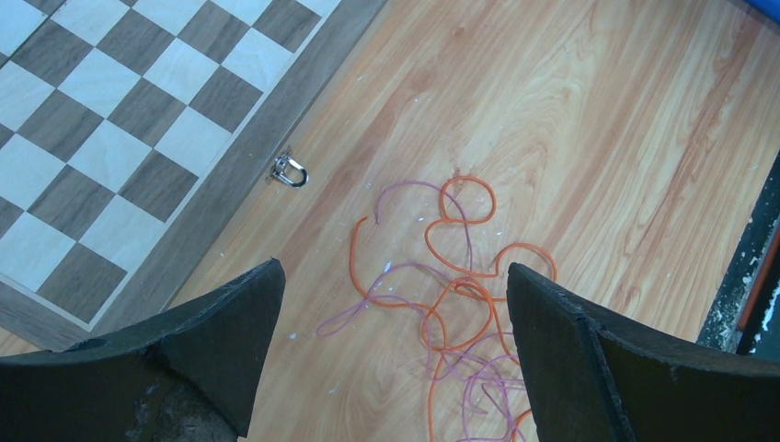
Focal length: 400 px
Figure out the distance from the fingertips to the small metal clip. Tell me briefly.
Something like 126 mm.
